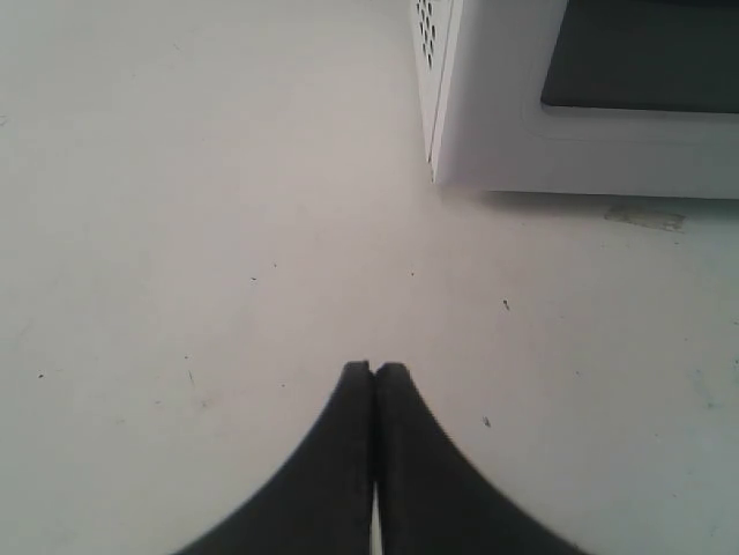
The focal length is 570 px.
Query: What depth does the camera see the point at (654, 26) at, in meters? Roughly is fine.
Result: Approximately 0.29 meters.
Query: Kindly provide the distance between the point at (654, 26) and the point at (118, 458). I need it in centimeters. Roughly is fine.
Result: Approximately 32 centimeters.
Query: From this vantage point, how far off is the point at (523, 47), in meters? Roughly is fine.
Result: Approximately 0.29 meters.
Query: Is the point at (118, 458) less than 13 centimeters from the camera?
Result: Nope.
